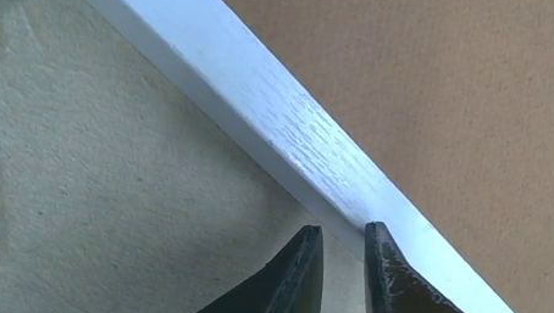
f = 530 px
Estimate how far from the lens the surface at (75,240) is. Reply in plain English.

The distance between the lens and the surface at (75,240) is 5.7 in.

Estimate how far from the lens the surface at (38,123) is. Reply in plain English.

The distance between the lens and the surface at (38,123) is 5.6 in.

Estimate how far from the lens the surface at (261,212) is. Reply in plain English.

The distance between the lens and the surface at (261,212) is 6.5 in.

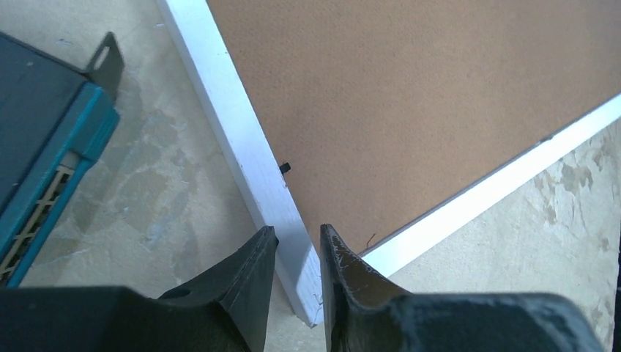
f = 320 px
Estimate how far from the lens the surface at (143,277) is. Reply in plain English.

The distance between the lens and the surface at (143,277) is 5.9 in.

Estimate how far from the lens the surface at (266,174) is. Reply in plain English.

The distance between the lens and the surface at (266,174) is 6.5 in.

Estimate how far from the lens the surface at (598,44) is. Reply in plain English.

The distance between the lens and the surface at (598,44) is 12.4 in.

